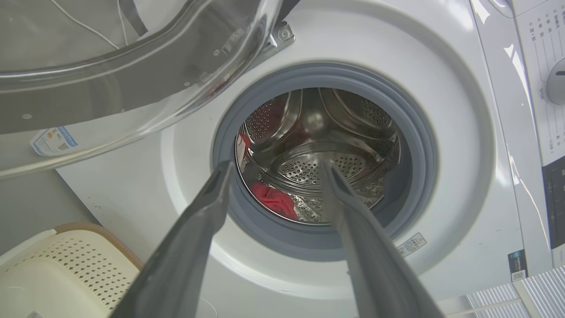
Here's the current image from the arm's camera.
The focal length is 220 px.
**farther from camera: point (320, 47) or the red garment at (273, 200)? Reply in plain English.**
The red garment at (273, 200) is further away.

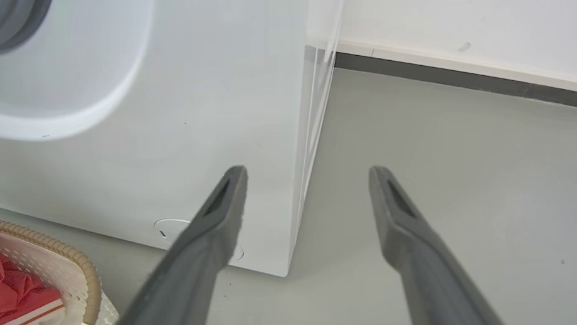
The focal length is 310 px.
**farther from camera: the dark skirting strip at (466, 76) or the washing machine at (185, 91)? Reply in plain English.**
The dark skirting strip is further away.

